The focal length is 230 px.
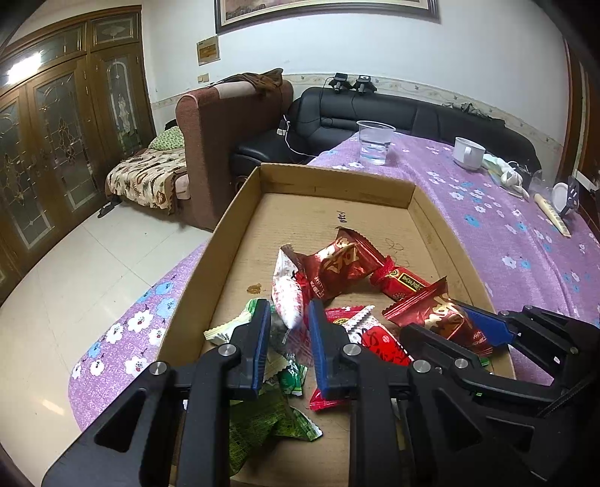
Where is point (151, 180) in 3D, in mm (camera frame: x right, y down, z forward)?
(-1019, -482, 1460)

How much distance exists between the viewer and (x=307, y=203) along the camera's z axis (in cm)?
27.0

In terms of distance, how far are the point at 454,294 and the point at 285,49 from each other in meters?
2.070

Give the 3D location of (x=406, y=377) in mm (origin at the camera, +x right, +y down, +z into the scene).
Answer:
(41, 46, 63)

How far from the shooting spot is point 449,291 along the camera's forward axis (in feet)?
0.543

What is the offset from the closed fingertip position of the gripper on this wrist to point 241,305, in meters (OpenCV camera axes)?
(-0.034, 0.008, 0.031)

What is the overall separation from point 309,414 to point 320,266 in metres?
0.095

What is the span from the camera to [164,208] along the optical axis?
1.490 m

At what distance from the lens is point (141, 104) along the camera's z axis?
2.179 metres

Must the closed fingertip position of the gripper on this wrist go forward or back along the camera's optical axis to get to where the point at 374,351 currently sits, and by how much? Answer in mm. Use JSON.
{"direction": "back", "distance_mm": 23}

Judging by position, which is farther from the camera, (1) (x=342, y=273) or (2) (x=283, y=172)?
(2) (x=283, y=172)

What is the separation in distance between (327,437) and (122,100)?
3.373m

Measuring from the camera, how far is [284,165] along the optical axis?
26.6 cm

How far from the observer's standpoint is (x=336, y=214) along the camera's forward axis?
251 millimetres

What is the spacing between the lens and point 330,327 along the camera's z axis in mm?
92

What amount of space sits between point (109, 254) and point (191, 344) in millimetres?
1859

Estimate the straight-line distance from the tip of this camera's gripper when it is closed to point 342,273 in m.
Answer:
0.050

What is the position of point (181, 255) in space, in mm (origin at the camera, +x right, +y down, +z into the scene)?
(-681, 62, 1366)

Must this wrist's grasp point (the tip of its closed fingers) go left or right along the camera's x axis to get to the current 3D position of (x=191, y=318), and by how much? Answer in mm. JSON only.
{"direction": "left", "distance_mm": 60}

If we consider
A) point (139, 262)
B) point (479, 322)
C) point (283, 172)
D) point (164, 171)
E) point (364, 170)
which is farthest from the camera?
point (164, 171)

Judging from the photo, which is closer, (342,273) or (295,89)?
(342,273)

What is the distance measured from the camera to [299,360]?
0.118 metres

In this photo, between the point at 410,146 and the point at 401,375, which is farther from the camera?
the point at 410,146

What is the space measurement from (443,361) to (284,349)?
8.2cm

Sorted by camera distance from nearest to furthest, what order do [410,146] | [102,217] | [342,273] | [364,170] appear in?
[342,273] → [364,170] → [410,146] → [102,217]

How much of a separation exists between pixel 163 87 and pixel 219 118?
6.809ft

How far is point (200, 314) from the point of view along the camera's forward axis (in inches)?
5.45
